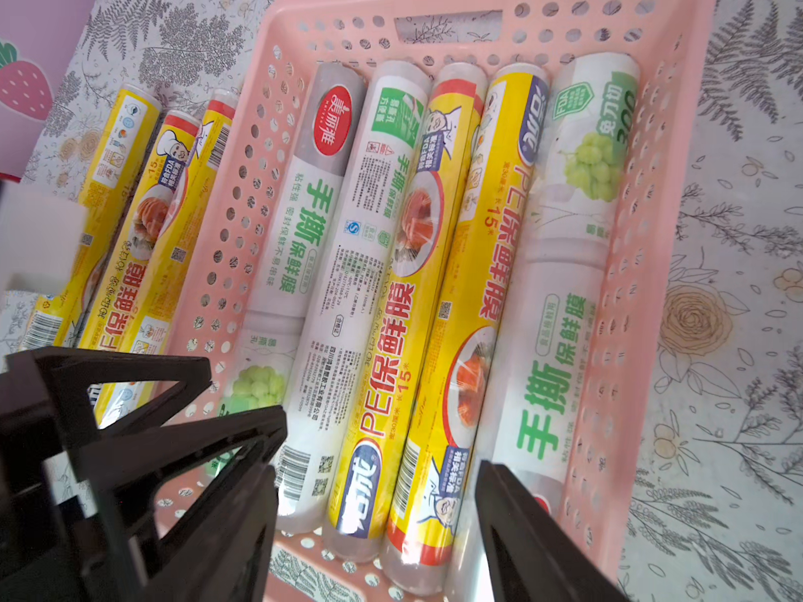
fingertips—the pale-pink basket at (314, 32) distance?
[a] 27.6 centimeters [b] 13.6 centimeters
[a] 27.6 centimeters
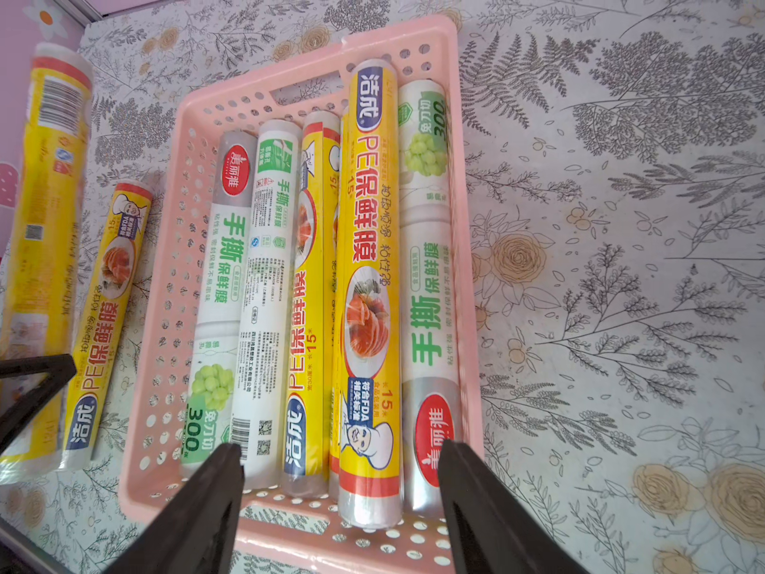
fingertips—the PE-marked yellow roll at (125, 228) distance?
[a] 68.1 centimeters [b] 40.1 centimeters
[b] 40.1 centimeters
